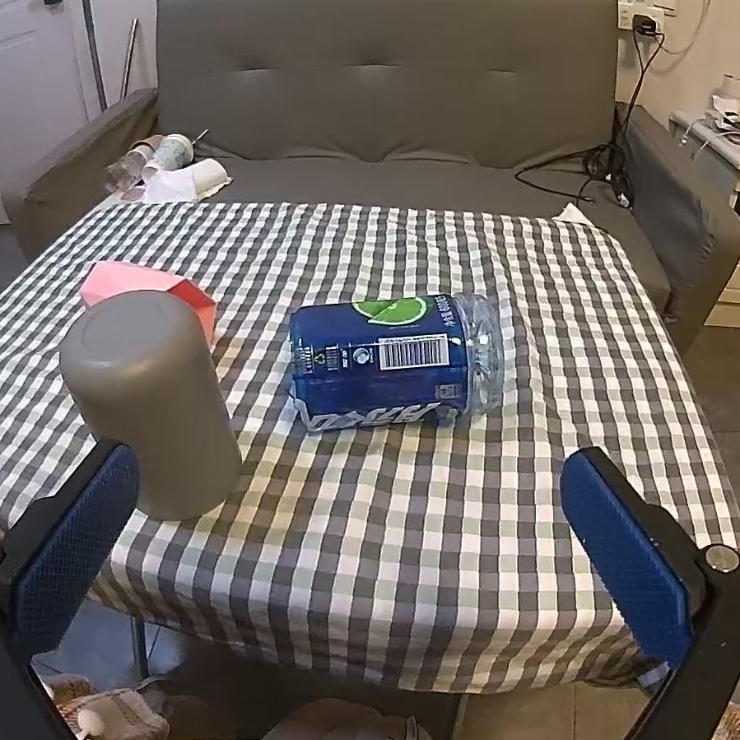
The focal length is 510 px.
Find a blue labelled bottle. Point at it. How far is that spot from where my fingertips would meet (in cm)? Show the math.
Where the fingertips would meet: at (355, 438), depth ≈ 12.9 cm
Blue labelled bottle: at (394, 360), depth ≈ 24.8 cm
Forward = object depth − fingertip depth = 24.8 − 12.9 = 11.9 cm
Right of the fingertips ≈ 2.0 cm
Down from the fingertips ≈ -0.6 cm
Distance = √(forward² + right² + down²) = √(11.9² + 2.0² + (-0.6)²) = 12.1 cm
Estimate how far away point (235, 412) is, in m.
0.293
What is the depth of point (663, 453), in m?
0.249
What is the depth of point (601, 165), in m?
1.066
